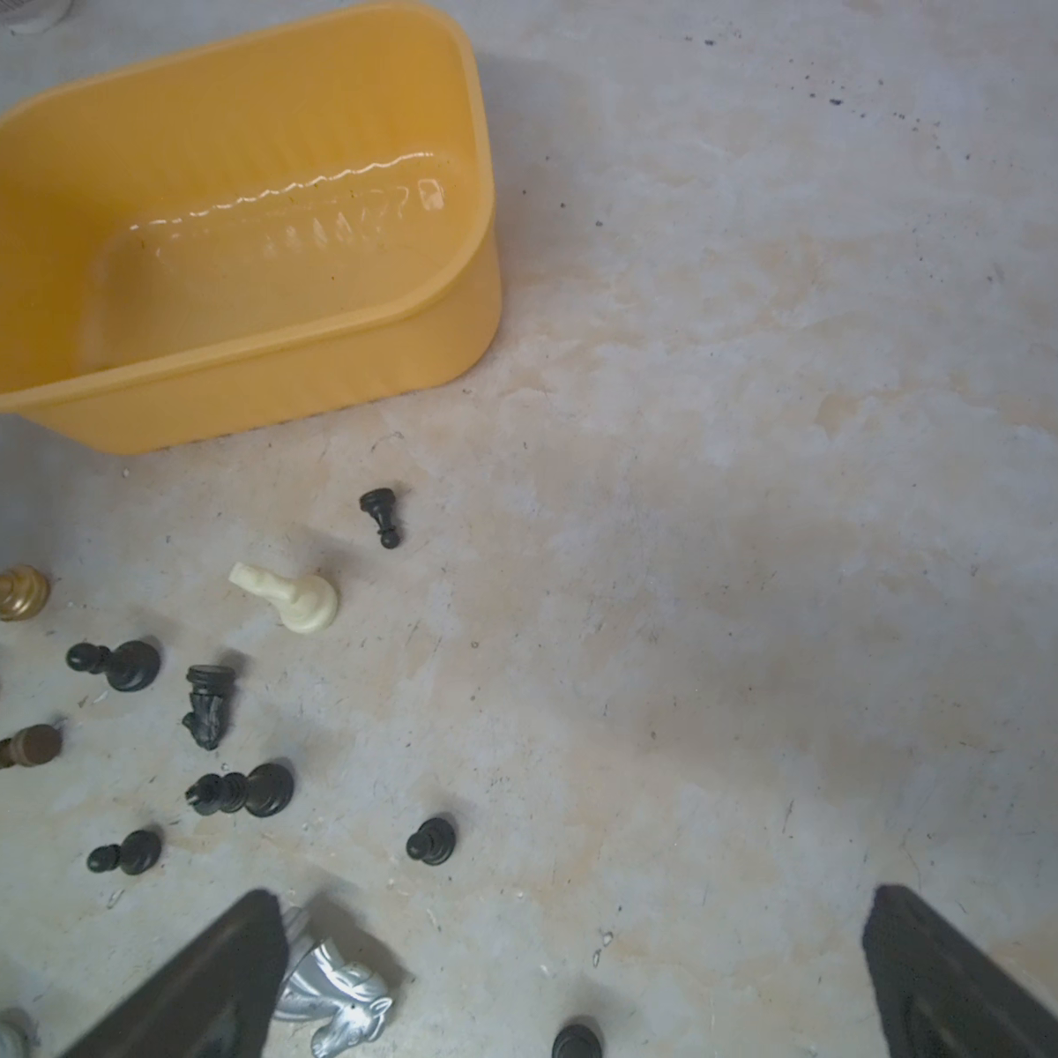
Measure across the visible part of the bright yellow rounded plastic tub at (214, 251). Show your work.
True size ≈ 16.8 cm
Edges: (164, 58), (251, 427)
Size in the image = √((251 − 164)² + (427 − 58)²) = 379 px
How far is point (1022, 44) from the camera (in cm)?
29.8
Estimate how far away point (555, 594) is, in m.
0.249
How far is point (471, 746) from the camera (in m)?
0.236
